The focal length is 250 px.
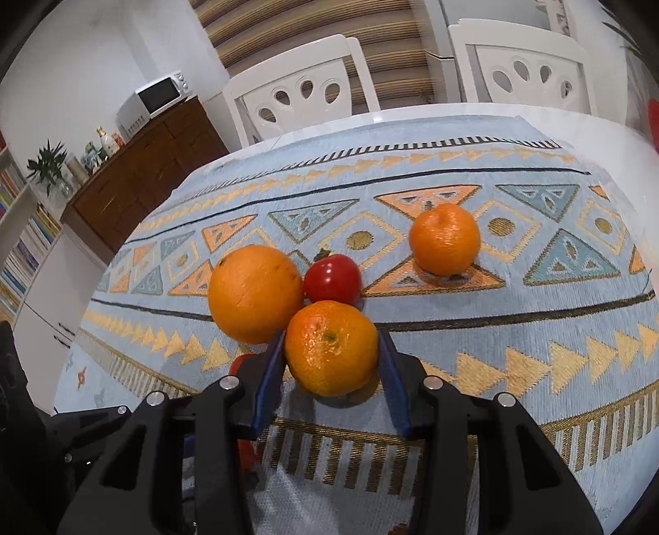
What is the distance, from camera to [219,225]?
0.264 meters

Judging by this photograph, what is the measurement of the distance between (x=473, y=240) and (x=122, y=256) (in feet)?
1.726

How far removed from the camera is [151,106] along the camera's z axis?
40.83 inches

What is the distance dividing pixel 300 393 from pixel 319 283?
0.062 meters

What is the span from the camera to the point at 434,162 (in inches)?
7.99

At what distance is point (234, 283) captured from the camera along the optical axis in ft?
0.417

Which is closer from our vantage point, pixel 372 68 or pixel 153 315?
pixel 153 315

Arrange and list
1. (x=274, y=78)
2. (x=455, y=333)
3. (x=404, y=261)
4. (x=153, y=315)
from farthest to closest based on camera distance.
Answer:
(x=274, y=78)
(x=153, y=315)
(x=404, y=261)
(x=455, y=333)

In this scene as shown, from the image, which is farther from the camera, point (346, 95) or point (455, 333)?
point (346, 95)

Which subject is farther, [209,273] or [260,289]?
[209,273]

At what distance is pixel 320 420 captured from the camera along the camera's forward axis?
114mm

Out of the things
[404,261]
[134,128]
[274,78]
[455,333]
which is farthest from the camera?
[134,128]

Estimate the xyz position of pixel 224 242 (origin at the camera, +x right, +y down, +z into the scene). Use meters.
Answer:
(-0.106, -0.026, 0.241)

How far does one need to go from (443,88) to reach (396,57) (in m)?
0.628

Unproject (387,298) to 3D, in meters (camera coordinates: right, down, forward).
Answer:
(0.034, 0.018, 0.147)

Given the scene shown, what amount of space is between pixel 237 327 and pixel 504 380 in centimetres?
14.1

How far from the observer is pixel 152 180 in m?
1.117

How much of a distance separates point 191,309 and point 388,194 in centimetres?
19.6

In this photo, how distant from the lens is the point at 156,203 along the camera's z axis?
1.160 m

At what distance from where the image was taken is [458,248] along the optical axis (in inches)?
4.76

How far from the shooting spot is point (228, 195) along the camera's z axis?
299 mm

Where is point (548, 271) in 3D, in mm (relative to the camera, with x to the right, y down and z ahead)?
(132, 2, 112)

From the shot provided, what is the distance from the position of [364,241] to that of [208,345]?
13.9 centimetres
